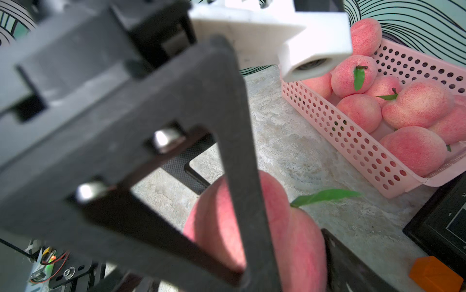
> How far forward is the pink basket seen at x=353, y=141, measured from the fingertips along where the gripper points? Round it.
19 cm
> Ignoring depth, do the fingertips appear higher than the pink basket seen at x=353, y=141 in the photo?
no
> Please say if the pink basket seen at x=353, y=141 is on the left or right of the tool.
right
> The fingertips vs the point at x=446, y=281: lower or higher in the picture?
higher
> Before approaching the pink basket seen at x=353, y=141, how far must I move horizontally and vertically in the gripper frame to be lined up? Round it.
right by 20 cm / down by 3 cm
